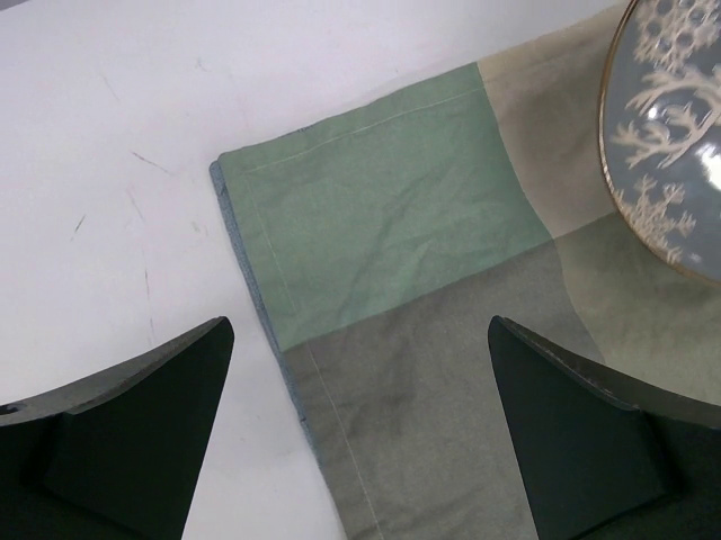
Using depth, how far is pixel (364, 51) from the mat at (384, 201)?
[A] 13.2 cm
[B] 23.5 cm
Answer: [A]
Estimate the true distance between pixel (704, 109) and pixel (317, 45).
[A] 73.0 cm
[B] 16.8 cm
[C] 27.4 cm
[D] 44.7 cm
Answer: [C]
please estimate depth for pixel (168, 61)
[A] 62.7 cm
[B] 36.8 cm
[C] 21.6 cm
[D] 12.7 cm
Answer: [B]
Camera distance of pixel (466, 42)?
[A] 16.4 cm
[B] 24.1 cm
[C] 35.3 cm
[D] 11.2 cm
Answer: [C]
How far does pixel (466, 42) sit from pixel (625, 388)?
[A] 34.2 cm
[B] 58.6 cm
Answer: [A]
